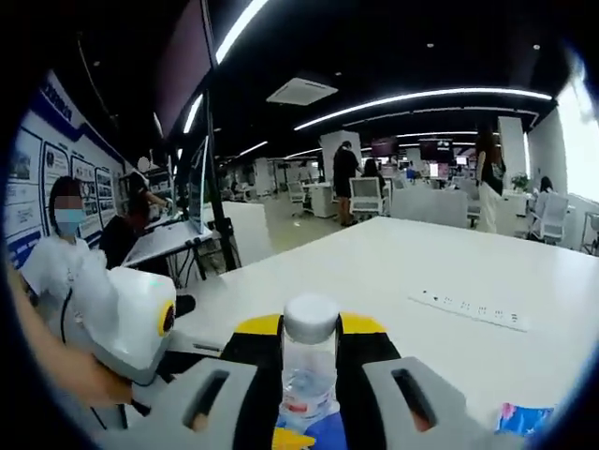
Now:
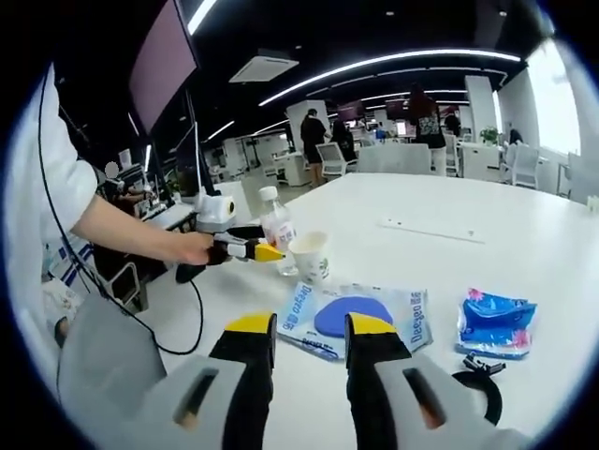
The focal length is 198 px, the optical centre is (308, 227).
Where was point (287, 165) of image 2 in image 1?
[315, 195]
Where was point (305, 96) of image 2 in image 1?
[341, 126]
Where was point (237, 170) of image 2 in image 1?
[264, 190]
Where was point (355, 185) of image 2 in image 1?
[384, 235]
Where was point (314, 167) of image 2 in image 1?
[341, 201]
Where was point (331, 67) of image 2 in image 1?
[369, 99]
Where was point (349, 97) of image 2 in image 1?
[384, 133]
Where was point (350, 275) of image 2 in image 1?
hidden
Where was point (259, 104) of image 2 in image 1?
[294, 128]
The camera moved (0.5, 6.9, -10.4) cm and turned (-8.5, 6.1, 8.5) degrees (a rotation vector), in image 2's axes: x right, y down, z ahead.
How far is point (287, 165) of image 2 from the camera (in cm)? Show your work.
Same point in image 1: (315, 195)
Lens distortion: small
With the camera's turn undone = (315, 195) rotated by (8.5, -6.1, -8.5) degrees = (287, 165)
Parallax in x = 287 − 287 = 0 px, too small to triangulate
Depth ≈ 443.3 cm
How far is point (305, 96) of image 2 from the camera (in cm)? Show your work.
Same point in image 1: (341, 126)
Lens distortion: too large to triangulate
Depth ≈ 494.2 cm
